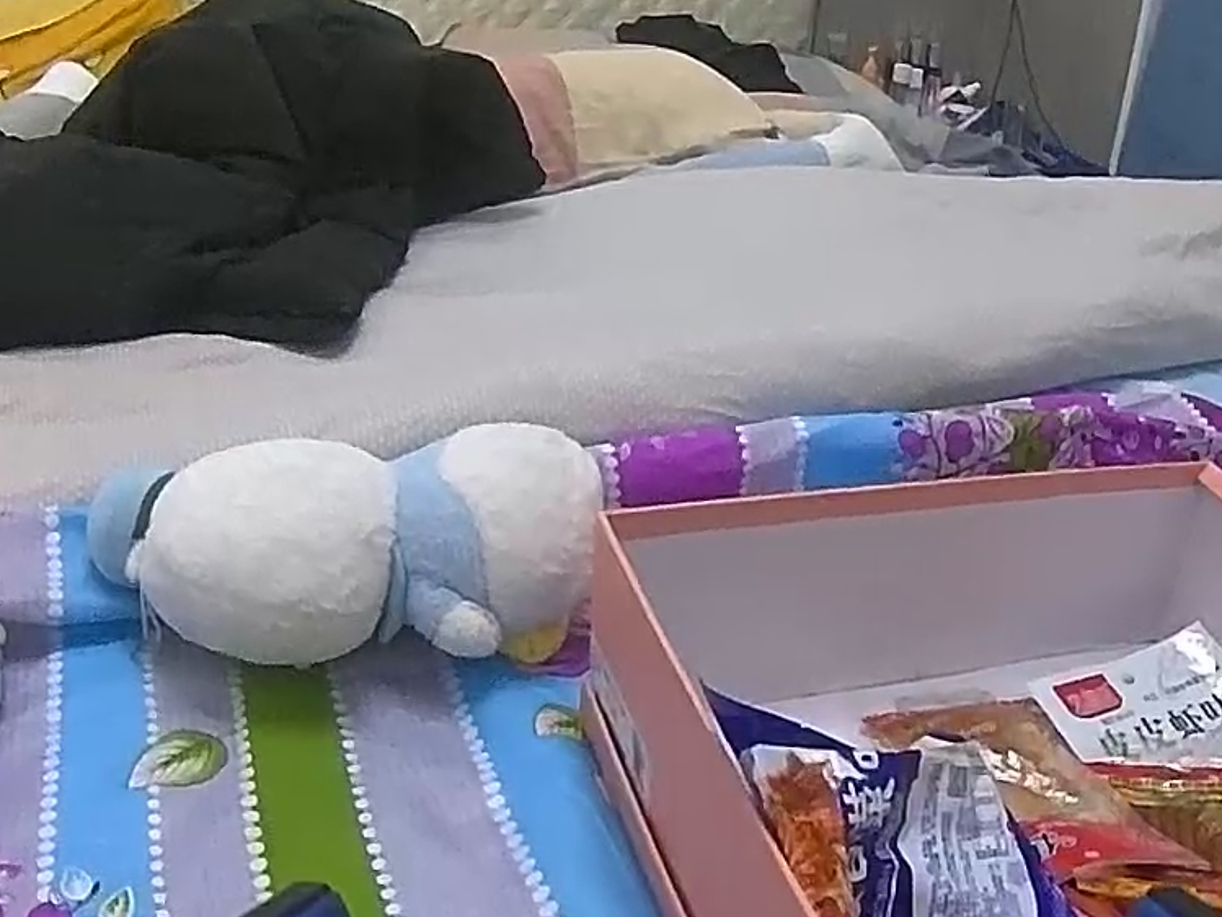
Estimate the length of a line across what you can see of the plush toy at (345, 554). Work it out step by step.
Actual span: about 9.7 cm
Endpoints: (344, 446), (347, 652)
Apparent span = sqrt((347 - 344)^2 + (652 - 446)^2) = 206 px
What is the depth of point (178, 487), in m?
0.538
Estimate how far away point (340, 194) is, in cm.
90.4
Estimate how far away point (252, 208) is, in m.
0.821
